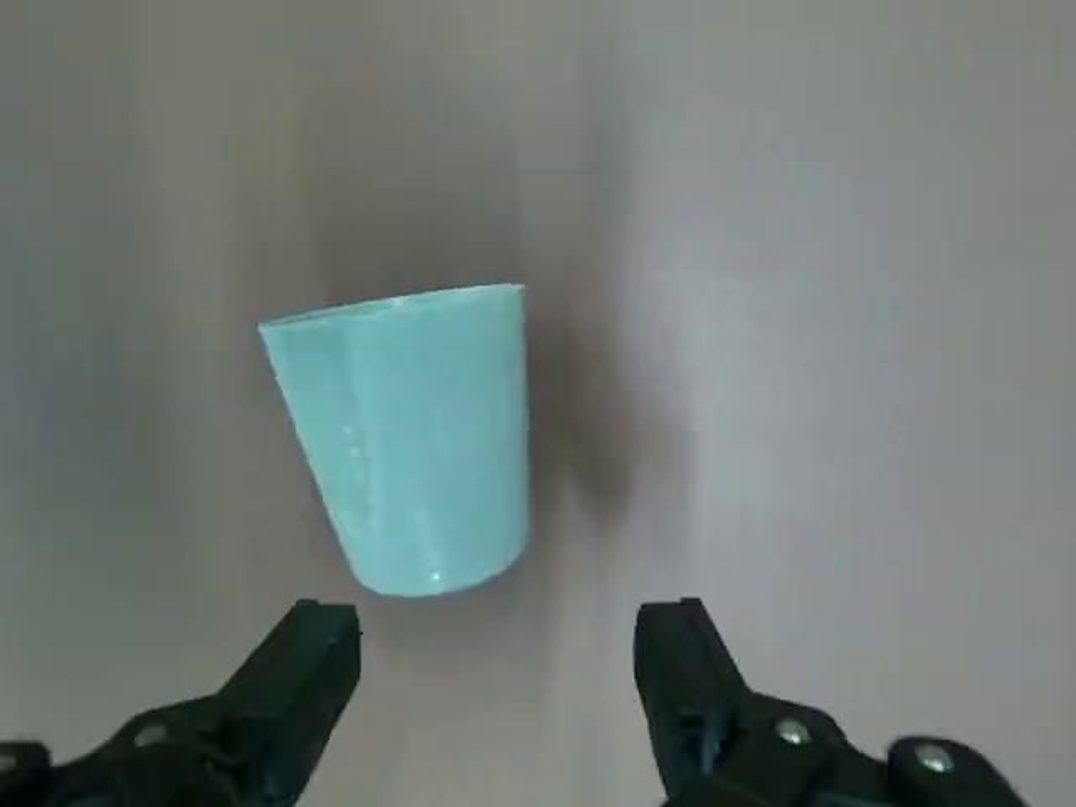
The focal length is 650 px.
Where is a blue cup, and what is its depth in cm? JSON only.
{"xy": [406, 387], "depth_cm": 16.5}
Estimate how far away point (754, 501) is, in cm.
23.0
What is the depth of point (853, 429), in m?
0.225
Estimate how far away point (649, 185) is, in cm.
21.8
